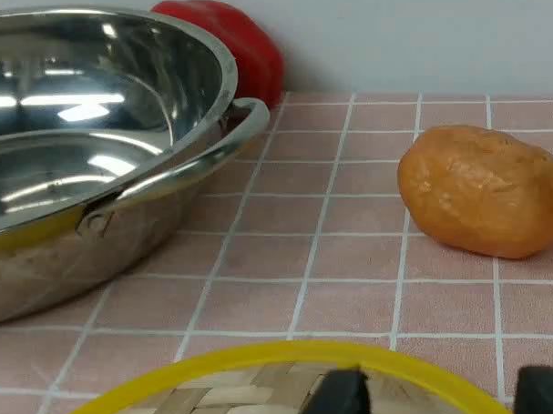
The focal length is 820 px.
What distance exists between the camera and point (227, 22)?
0.57m

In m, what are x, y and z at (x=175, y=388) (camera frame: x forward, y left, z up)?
(0.352, 0.041, -0.075)

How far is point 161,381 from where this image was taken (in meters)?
0.36

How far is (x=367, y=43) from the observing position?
58.3 cm

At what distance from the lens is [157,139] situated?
542 mm

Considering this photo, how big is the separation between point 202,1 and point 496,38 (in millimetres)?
203

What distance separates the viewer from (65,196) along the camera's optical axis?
51.8 cm

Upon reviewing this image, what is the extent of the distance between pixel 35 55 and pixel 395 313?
0.31 m

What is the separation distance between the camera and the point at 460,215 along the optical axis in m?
0.40

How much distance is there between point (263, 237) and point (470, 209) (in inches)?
4.91

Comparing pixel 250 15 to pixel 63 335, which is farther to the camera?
pixel 250 15

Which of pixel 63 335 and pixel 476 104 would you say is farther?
pixel 476 104

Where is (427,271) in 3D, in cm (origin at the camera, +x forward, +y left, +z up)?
(41.7, -7.7, -3.3)

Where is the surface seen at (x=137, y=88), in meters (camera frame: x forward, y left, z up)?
(0.554, 0.088, 0.076)

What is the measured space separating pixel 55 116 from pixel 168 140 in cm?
8.4

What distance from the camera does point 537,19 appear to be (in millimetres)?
541

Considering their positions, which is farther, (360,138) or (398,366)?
(360,138)

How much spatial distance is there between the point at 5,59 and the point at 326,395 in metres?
0.51

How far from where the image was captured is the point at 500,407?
31.6 cm

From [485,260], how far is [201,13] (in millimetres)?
269

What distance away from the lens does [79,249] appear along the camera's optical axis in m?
0.41
